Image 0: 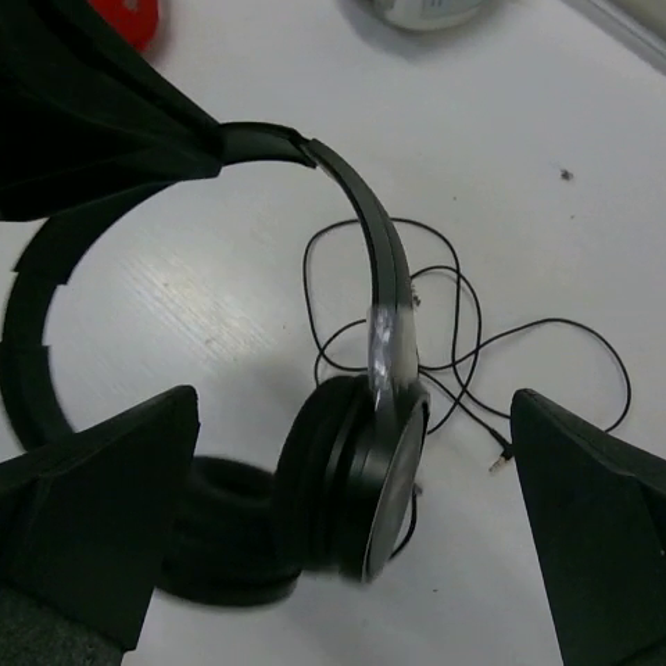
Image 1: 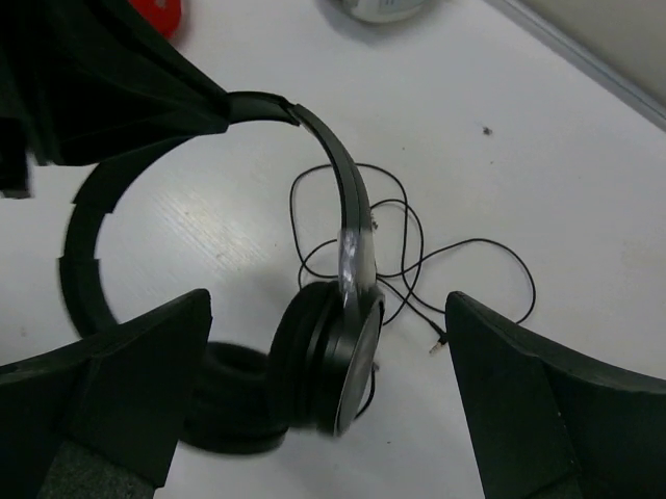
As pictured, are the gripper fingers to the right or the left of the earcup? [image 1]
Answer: right
